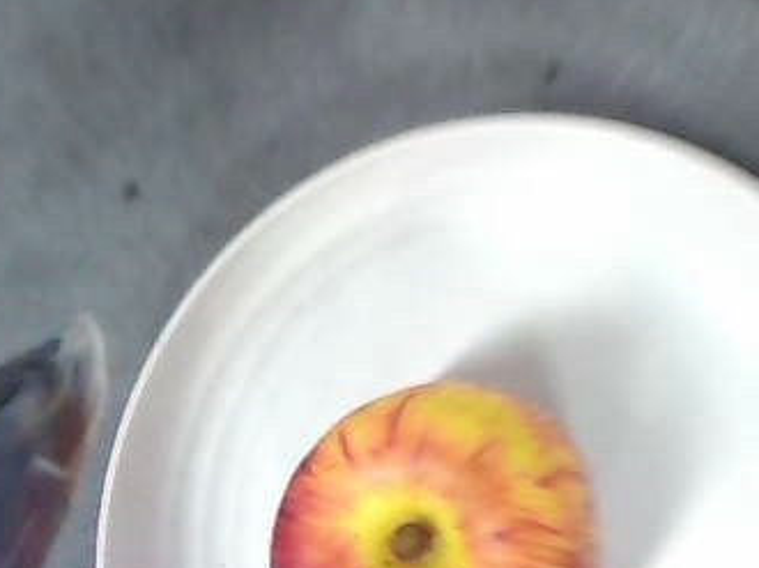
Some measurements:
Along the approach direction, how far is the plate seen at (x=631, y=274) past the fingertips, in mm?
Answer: 118 millimeters
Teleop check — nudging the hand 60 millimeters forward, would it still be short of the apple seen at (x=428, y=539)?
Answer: no
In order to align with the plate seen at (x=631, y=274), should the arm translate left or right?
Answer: right
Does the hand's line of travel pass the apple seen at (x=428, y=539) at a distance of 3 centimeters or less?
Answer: no
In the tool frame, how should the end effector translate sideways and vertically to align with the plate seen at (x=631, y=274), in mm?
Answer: 43 millimeters to the right; 50 millimeters down
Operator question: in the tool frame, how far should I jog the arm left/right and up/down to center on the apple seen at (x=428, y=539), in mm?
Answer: 7 millimeters to the left; 68 millimeters down
